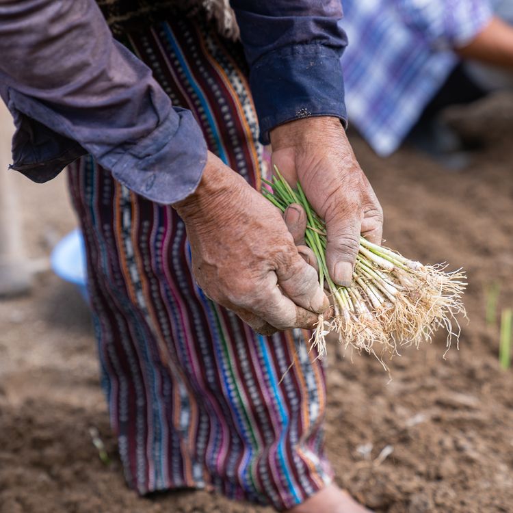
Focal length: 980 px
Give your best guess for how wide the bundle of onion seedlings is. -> 9.6 cm
